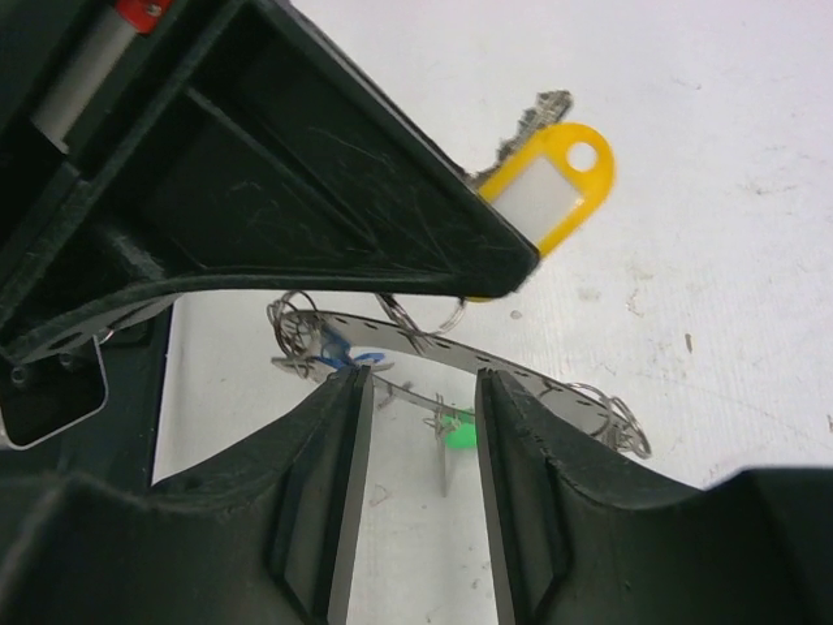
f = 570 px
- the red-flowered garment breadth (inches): not in view
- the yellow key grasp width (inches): 1.1
